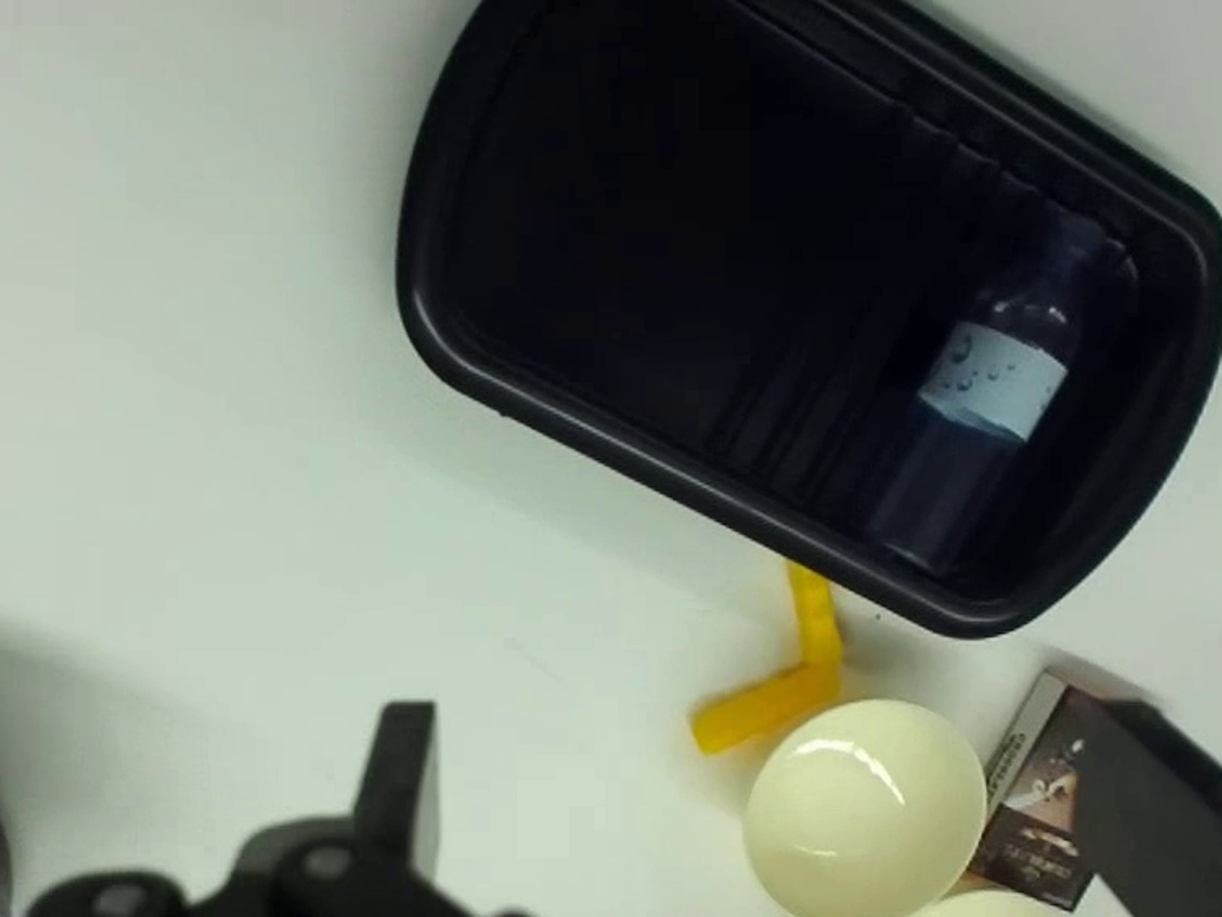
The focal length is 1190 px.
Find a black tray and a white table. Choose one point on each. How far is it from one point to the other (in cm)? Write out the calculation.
Black tray: at (645, 226), depth ≈ 36.7 cm
White table: at (127, 389), depth ≈ 36.0 cm
Gap across the image ≈ 16.5 cm
Depth gap = 36.7 - 36.0 = 0.7 cm
Total distance = √(gap across the image² + depth gap²) = √(16.5² + 0.7²) = 16.5 cm
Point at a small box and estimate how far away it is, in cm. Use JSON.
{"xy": [1035, 821], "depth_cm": 41.3}
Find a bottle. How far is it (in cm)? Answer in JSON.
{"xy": [993, 386], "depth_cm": 35.6}
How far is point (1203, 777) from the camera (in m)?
0.134
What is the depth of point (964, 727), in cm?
42.3
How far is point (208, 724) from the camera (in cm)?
38.8
